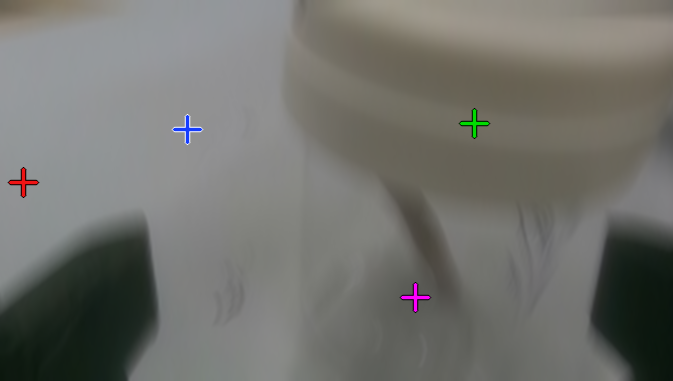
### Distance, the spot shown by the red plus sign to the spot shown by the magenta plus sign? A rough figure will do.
approx 7 inches

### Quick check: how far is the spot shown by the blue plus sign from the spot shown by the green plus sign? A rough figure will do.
roughly 8 inches

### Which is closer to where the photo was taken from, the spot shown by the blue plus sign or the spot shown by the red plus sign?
The spot shown by the red plus sign, I think.

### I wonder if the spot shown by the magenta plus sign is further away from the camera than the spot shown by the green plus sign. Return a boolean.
True

